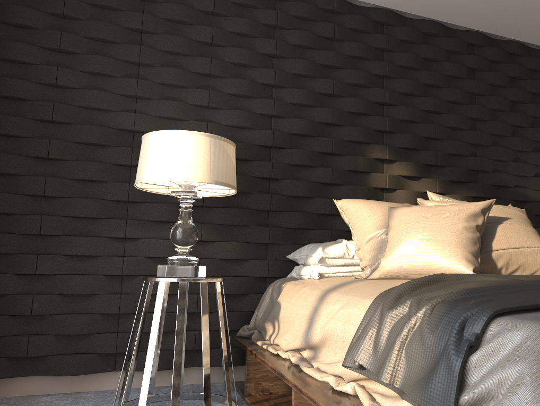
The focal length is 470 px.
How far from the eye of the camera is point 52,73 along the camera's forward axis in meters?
2.62

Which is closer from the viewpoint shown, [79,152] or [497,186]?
[79,152]

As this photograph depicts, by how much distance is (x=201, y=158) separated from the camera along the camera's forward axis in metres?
2.07

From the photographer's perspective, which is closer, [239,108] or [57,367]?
[57,367]

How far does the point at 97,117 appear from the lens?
2.68 meters

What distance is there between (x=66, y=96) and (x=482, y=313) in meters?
2.42

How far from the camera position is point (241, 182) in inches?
111

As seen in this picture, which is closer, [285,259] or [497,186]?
[285,259]

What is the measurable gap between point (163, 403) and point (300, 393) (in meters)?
1.03

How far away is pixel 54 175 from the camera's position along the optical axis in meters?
2.60

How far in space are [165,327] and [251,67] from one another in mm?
1617

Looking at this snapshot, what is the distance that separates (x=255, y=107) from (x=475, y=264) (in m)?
1.66

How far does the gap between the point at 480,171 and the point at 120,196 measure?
2.49 m

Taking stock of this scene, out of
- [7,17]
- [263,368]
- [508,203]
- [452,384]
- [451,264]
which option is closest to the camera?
[452,384]

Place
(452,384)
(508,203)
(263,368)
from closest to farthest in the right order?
(452,384), (263,368), (508,203)

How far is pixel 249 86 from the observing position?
290cm

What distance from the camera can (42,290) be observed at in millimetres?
2517

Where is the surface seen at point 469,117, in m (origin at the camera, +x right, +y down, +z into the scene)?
(1.49, -0.64, 3.36)

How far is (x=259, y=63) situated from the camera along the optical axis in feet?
9.69

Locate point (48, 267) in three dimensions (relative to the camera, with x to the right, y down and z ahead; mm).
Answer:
(-1116, 323, 2506)

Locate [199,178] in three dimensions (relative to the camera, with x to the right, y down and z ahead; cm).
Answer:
(-30, -10, 205)

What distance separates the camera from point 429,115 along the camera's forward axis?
3279 millimetres

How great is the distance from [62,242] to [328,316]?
1517 millimetres
